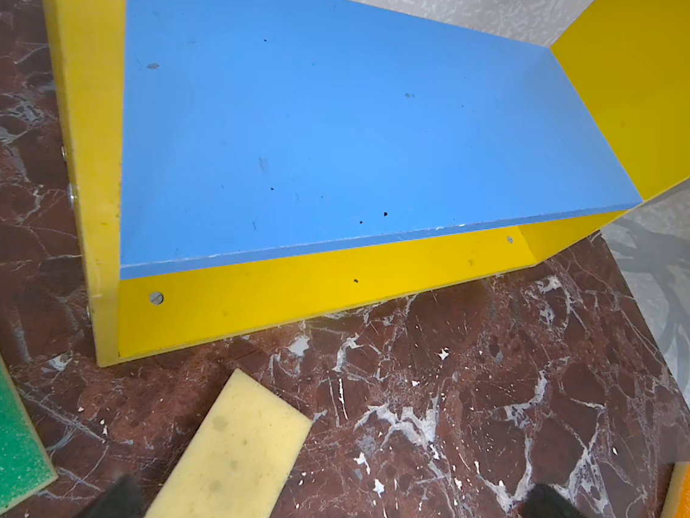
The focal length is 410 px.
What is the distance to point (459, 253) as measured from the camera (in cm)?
47.6

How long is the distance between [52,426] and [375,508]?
237 millimetres

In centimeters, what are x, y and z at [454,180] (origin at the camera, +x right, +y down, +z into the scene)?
(7.8, -5.2, 30.2)

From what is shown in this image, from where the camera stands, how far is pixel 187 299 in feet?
1.005

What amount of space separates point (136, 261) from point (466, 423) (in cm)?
33.5

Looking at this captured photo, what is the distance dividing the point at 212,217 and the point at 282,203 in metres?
0.040

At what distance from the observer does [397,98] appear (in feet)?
1.028

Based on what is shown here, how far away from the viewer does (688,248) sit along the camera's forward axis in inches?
25.46

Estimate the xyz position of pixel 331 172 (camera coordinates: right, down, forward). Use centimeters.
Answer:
(-0.9, -4.8, 24.8)

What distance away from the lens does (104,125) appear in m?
0.103

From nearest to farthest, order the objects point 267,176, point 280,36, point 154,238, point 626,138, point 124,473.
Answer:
point 154,238 → point 267,176 → point 124,473 → point 280,36 → point 626,138

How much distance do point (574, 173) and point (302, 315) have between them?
281 mm

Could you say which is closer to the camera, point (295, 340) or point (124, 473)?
point (124, 473)

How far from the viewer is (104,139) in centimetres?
10.7

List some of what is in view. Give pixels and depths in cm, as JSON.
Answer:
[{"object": "pale yellow sponge", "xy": [224, 485], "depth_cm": 25.6}]

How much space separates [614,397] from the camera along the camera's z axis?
0.513m

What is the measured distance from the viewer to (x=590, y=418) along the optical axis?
0.477 m

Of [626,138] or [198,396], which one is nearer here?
[198,396]
